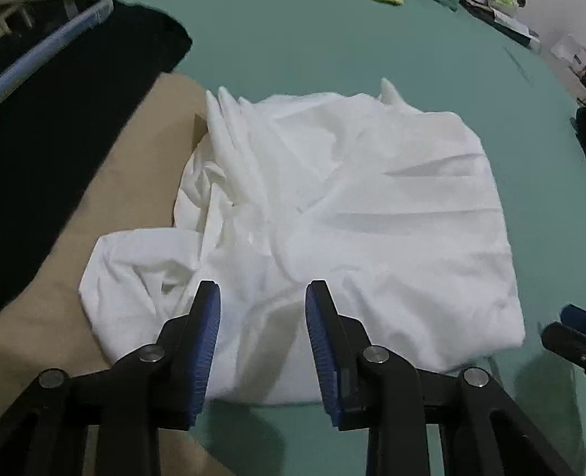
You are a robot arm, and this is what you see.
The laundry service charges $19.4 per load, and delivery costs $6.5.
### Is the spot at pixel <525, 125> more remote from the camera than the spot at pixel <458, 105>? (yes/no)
Yes.

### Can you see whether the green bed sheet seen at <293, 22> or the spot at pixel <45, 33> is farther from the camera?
The green bed sheet seen at <293, 22>.

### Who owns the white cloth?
The photo can't tell me who owns it.

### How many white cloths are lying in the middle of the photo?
There is one white cloth.

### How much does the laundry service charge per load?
$19.4 per load

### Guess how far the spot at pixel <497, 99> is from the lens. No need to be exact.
18 inches.

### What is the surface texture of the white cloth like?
Wrinkled and creased

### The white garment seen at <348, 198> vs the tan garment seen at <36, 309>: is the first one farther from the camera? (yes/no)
Yes.

